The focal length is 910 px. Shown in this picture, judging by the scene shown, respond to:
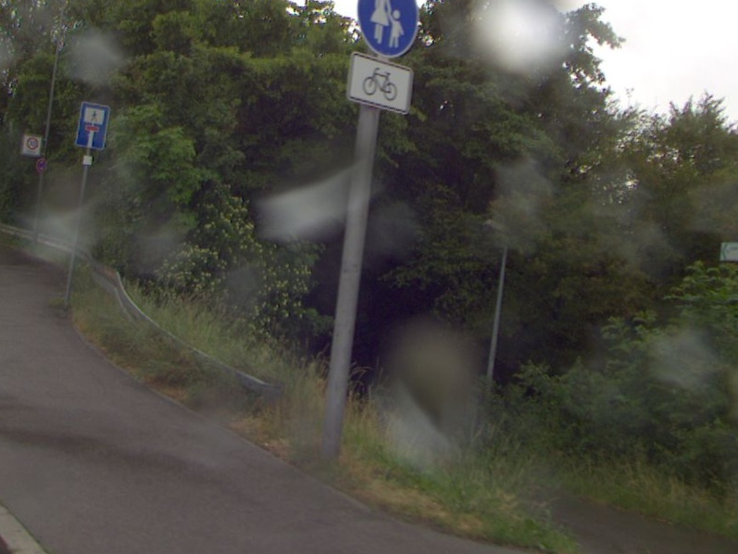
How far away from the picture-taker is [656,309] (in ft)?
53.3

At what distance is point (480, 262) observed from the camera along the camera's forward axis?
20.1 metres

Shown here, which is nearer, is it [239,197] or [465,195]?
[239,197]

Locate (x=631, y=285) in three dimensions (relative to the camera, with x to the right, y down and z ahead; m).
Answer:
(4.15, 0.12, 15.12)

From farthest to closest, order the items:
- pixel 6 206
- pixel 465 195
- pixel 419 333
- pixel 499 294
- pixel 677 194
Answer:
1. pixel 6 206
2. pixel 419 333
3. pixel 465 195
4. pixel 499 294
5. pixel 677 194

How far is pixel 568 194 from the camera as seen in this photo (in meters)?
18.8

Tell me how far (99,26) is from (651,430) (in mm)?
13462

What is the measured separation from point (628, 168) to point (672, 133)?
0.96 metres

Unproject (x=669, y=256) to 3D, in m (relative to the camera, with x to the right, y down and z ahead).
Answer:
(4.97, -0.34, 15.89)

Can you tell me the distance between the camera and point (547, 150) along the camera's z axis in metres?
17.6

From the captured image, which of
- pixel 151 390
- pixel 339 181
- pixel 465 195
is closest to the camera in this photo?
pixel 151 390

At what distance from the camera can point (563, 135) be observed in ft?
65.7

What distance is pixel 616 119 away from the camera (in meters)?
19.0

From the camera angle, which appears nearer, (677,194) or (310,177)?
(677,194)

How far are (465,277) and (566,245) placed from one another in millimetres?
2729

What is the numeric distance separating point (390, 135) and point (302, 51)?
10.5 feet

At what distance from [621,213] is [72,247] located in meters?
15.1

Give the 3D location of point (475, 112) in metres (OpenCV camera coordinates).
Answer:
(2.41, -3.64, 21.25)

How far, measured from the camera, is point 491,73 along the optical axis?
1821cm

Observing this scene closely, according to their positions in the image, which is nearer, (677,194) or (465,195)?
(677,194)

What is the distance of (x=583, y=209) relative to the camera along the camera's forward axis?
1690 cm

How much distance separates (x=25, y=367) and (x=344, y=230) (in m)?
13.0

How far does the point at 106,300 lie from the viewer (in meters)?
10.9
